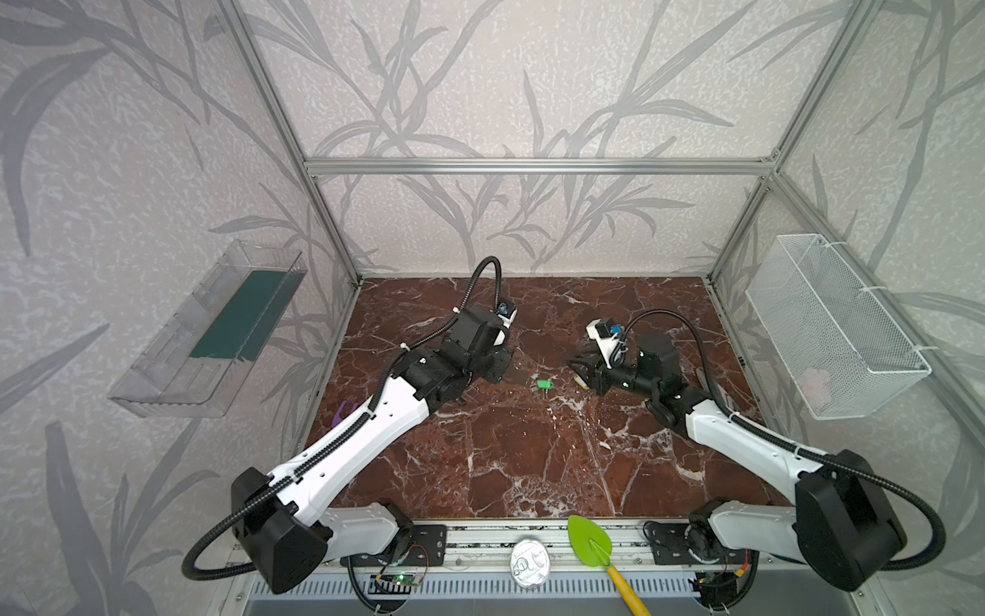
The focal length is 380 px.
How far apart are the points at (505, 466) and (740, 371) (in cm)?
68.1
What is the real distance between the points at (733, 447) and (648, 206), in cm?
74.4
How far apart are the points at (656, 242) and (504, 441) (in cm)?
76.7
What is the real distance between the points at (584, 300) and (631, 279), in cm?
19.0
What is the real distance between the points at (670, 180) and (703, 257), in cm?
33.9
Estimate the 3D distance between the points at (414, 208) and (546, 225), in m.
0.386
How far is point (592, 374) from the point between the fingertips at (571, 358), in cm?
8.1
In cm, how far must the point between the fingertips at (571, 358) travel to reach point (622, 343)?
14.4
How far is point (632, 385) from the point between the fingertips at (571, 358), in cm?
15.2
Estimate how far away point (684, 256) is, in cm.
123.9
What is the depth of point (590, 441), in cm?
89.8
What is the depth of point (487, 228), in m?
1.143
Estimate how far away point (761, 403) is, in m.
0.992
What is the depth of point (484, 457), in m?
0.873
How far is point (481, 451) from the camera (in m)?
0.878
